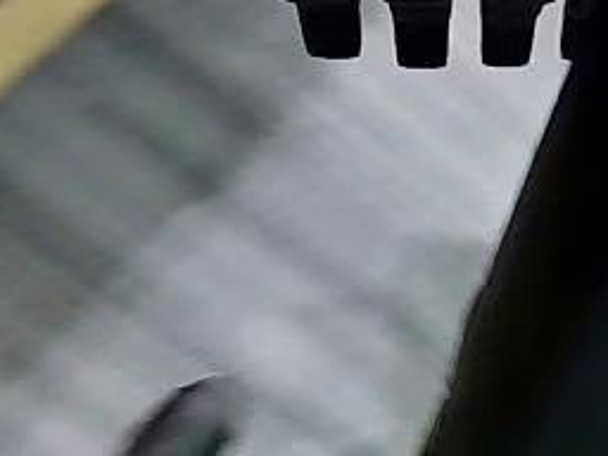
depth from camera for the spot at column 535, row 255
Report lengths in mm. Format: JSON Answer: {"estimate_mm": 63}
depth from camera for the spot at column 454, row 214
Report lengths in mm. Format: JSON Answer: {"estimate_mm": 712}
depth from camera for the spot at column 471, row 153
Report lengths in mm. Format: JSON Answer: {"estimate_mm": 729}
depth from camera for the spot at column 260, row 338
Report lengths in mm. Format: JSON Answer: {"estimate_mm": 667}
depth from camera for the spot at column 79, row 378
Report lengths in mm. Format: JSON Answer: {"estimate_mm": 648}
depth from camera for the spot at column 22, row 217
Report lengths in mm. Format: JSON Answer: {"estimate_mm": 661}
